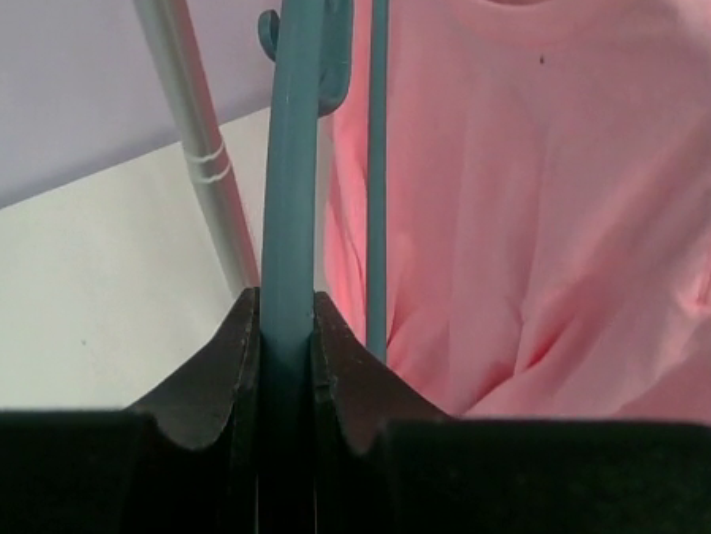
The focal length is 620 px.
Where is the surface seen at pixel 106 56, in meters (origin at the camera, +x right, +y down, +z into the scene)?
(-0.226, -0.191, 0.531)

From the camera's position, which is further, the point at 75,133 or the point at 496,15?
the point at 75,133

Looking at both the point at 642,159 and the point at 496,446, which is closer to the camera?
the point at 496,446

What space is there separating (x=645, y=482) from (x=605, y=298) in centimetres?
21.9

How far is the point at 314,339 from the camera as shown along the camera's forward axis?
4.36 inches

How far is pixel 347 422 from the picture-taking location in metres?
0.074

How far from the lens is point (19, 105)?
21.04 inches

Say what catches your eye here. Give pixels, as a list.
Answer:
- bare teal hanger [295,160]

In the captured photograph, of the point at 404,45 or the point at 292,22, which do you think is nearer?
the point at 292,22

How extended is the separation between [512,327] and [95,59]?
1.425ft

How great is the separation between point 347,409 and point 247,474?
15 mm

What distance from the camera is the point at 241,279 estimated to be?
417 millimetres

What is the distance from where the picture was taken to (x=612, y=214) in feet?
0.747

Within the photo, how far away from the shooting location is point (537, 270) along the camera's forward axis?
0.273 metres

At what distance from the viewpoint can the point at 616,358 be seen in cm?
23.7

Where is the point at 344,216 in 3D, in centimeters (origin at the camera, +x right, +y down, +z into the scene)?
(-0.9, -3.8, 45.9)

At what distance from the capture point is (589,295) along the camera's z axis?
25.2cm

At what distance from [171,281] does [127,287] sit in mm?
44
